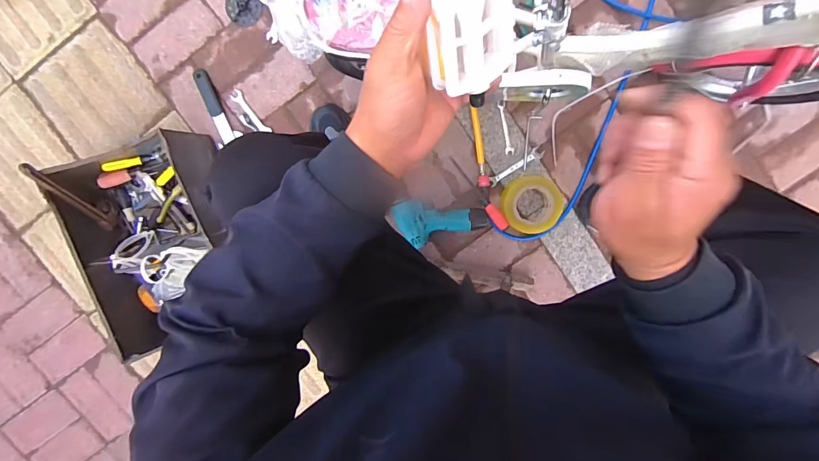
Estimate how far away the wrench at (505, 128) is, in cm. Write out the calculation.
Opposite edges: (501, 100), (510, 155)
Physical size parallel to the image plane ≈ 12.5 cm
Apparent size = √((510 - 501)² + (155 - 100)²) = 56 px
Focal length ≈ 390 px
Distance = focal length · physical size / apparent size = 390 · 12.5 / 56 = 87.1 cm
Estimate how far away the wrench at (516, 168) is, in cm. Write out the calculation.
Opposite edges: (493, 185), (542, 152)
Physical size parallel to the image plane ≈ 13.4 cm
Apparent size = √((542 - 493)² + (185 - 152)²) = 59 px
Distance = focal length · physical size / apparent size = 390 · 13.4 / 59 = 88.6 cm
